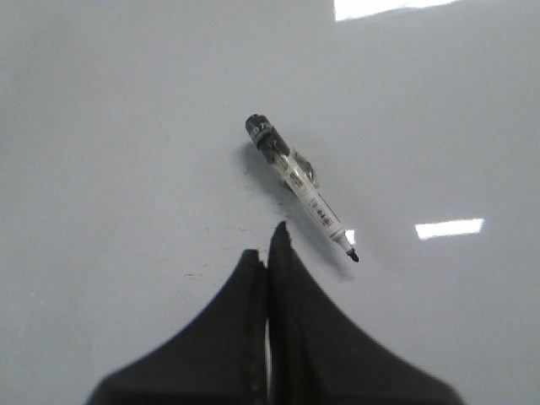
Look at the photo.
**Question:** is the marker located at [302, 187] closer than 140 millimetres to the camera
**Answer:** nope

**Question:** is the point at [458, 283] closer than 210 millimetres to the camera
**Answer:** nope

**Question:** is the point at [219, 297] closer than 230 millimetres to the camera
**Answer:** yep

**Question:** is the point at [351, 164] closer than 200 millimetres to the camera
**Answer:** nope

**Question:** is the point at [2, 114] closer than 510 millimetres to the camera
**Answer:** yep

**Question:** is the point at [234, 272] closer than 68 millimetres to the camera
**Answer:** nope

